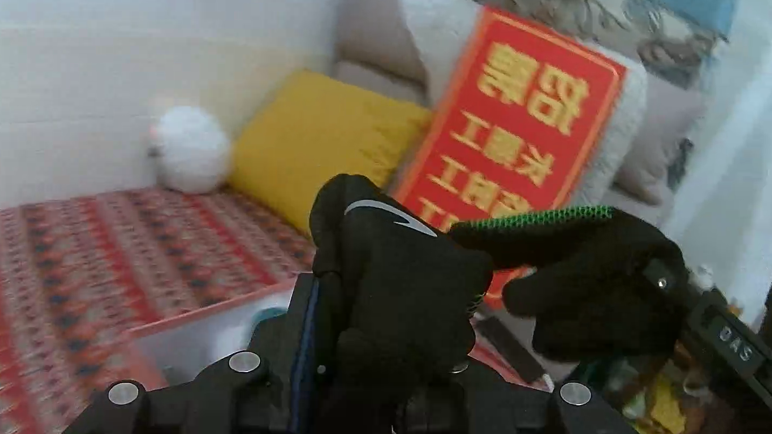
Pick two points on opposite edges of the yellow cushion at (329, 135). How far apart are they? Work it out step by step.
Real size ~ 33.6 cm
Edge pixels: (277, 214), (361, 88)
Apparent size = sqrt((361 - 277)**2 + (214 - 88)**2) = 151 px
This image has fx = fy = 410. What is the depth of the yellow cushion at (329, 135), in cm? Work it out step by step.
Depth = focal length * real size / apparent size = 410 * 33.6 / 151 = 91.2 cm
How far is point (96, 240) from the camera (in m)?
0.541
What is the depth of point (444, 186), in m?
0.785
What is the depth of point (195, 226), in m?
0.686
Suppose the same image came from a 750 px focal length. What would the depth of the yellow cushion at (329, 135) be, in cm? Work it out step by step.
Depth = focal length * real size / apparent size = 750 * 33.6 / 151 = 166.9 cm
